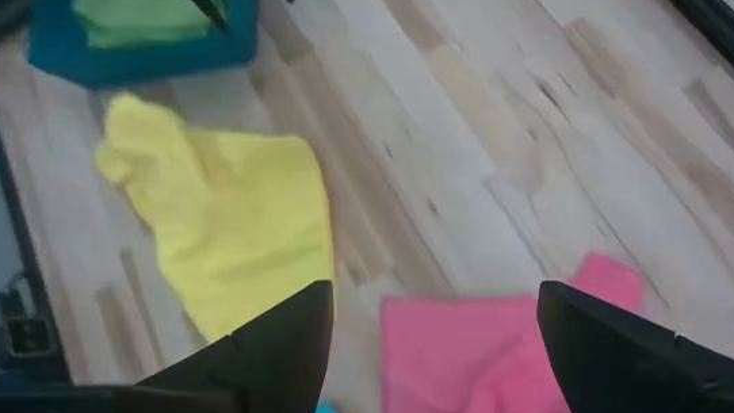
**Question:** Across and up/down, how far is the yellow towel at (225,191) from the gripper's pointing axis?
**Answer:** Left: 18.5 cm, down: 7.5 cm.

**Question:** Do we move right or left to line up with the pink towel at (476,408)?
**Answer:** Right.

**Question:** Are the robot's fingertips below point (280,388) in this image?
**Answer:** No.

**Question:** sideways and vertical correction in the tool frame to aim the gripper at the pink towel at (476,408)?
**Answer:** Right: 5.5 cm, down: 21.1 cm.

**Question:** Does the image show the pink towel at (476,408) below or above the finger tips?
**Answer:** Below.

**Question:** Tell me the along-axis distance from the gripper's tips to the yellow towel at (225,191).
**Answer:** ~33.8 cm.

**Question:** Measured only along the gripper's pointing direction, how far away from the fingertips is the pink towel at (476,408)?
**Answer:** ~18.3 cm.

